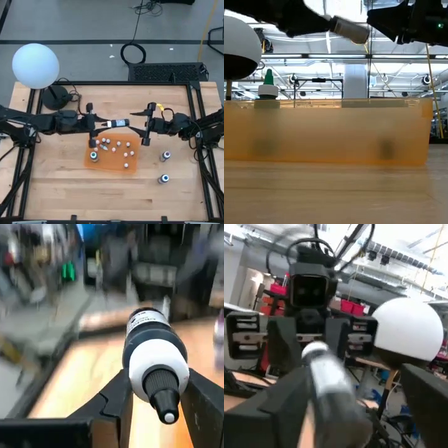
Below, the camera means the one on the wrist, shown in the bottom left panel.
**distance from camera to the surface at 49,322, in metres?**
3.035 metres from the camera.

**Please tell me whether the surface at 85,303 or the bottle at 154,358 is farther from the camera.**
The more distant is the surface at 85,303.

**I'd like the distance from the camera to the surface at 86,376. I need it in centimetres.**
52.8 centimetres.

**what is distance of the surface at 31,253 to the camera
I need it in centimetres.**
Roughly 351.6 centimetres from the viewpoint.

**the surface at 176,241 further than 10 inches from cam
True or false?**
False

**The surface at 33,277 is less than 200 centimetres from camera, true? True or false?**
False

